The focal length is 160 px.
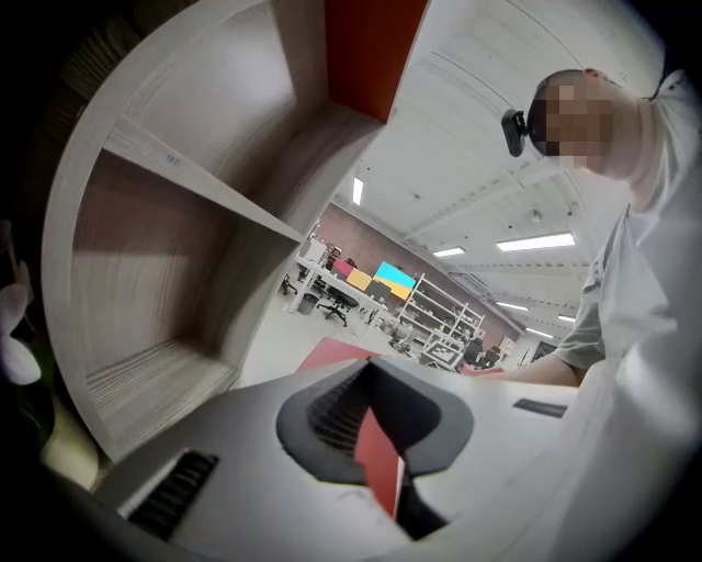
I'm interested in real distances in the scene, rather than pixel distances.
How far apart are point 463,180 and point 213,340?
2.83 metres

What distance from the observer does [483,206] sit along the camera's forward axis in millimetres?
2091

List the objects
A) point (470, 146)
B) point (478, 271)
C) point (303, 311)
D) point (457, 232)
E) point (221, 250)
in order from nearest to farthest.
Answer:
point (221, 250), point (470, 146), point (303, 311), point (457, 232), point (478, 271)

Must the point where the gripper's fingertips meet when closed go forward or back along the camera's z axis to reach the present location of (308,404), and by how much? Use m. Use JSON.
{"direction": "back", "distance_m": 0.056}

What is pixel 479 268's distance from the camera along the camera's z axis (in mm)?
3803

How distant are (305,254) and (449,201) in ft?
8.24

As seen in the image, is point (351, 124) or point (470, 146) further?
point (470, 146)

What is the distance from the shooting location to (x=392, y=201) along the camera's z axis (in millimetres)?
3660

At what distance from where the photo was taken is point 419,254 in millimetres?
4650

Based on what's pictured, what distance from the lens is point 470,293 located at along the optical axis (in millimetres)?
4588

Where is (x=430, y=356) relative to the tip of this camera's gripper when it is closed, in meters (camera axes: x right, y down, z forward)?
(0.121, 0.089, 0.160)

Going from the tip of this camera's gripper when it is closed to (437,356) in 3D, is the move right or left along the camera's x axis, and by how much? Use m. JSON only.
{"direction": "right", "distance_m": 0.135}

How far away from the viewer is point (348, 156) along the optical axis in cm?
24.3

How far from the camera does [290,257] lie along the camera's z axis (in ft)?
0.79

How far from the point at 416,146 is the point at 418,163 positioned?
0.31 meters

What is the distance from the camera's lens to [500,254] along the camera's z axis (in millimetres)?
2818

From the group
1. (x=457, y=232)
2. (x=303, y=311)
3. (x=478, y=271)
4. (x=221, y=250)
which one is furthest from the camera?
(x=478, y=271)

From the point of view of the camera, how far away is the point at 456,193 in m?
2.23

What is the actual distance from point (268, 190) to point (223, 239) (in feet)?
0.36

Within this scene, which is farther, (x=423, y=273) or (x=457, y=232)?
(x=423, y=273)

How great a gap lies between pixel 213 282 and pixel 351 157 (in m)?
0.32

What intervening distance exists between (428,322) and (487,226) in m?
2.99

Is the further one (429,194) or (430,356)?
(429,194)

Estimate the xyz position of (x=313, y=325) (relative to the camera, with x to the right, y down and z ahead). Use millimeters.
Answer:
(-627, 655, 2169)

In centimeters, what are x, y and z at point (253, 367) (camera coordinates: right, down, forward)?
(-79.5, 67.8, 103.9)

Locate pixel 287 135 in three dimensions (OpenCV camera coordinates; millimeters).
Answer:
(-124, -247, 222)

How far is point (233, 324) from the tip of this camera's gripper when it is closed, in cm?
26.3
